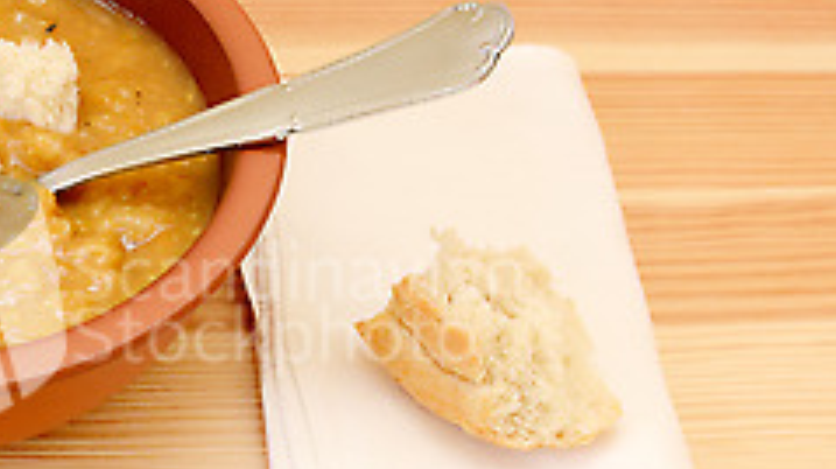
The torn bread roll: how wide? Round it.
4 centimeters
